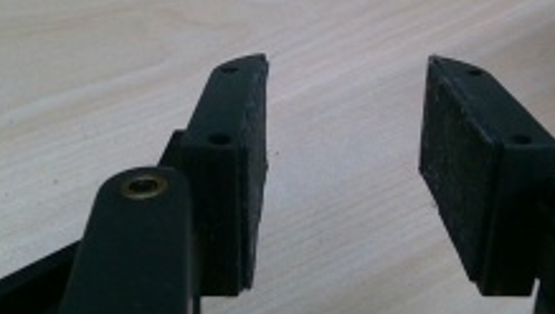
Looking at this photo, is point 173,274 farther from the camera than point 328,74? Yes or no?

No

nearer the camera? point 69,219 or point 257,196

Point 257,196

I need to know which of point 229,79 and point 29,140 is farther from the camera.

Point 29,140

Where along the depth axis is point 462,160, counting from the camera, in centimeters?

9.2 cm

